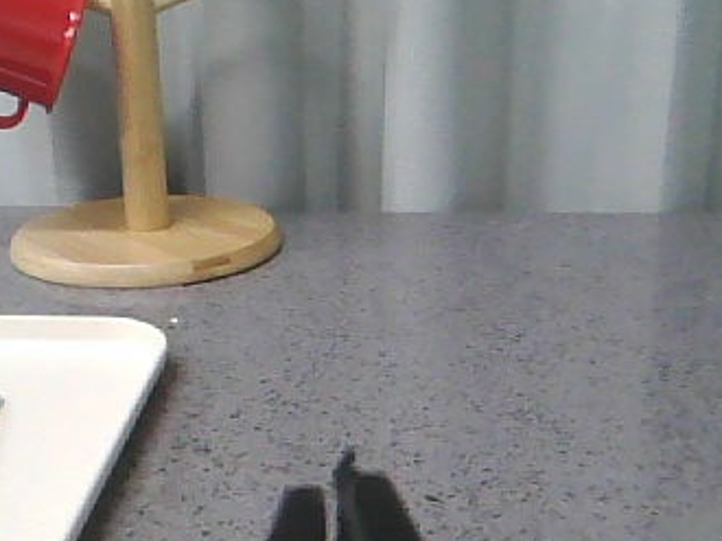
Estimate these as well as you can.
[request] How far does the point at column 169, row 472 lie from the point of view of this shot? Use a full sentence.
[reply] Measured from the camera, the point at column 169, row 472 is 36.5 centimetres away.
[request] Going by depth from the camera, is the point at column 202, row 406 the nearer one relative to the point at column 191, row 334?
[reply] yes
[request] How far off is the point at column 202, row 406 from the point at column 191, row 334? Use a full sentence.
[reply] The point at column 202, row 406 lies at a distance from the point at column 191, row 334 of about 7.6 centimetres.
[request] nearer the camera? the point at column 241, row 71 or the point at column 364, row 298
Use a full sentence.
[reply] The point at column 241, row 71 and the point at column 364, row 298 differ in depth, and the closer of them is the point at column 364, row 298.
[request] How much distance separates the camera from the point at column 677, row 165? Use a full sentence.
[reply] The estimated depth of the point at column 677, row 165 from the camera is 67.4 centimetres.
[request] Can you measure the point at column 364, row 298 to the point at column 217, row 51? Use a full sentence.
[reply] The direct distance between the point at column 364, row 298 and the point at column 217, row 51 works out to 21.5 centimetres.
